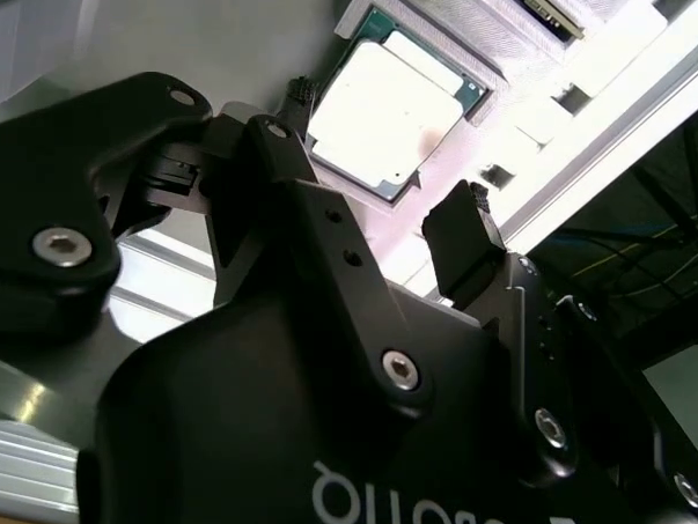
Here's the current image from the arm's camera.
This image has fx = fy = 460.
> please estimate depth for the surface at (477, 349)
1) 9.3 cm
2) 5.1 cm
1
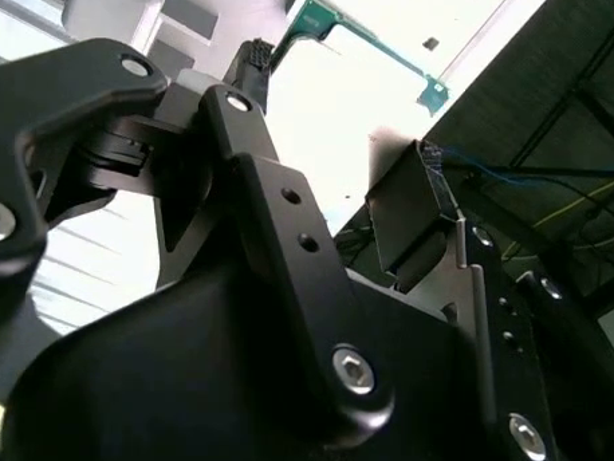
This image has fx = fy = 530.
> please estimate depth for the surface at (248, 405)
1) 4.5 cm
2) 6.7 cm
2
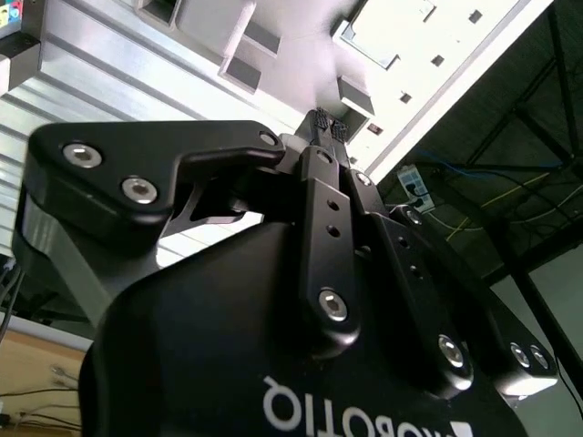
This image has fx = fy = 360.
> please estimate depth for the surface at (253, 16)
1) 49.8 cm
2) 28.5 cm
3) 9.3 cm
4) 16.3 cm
2
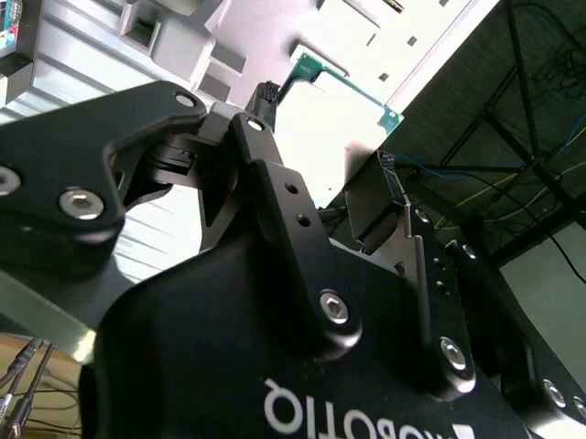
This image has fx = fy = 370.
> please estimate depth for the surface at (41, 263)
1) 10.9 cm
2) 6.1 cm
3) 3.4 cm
2
